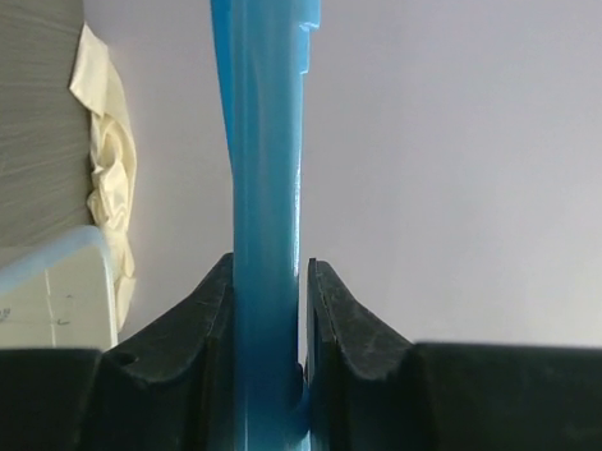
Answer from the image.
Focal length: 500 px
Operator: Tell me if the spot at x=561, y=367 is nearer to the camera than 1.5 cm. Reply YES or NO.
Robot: NO.
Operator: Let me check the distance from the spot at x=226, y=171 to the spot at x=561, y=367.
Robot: 83.0 cm.
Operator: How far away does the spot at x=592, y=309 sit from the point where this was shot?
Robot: 92.0 cm.
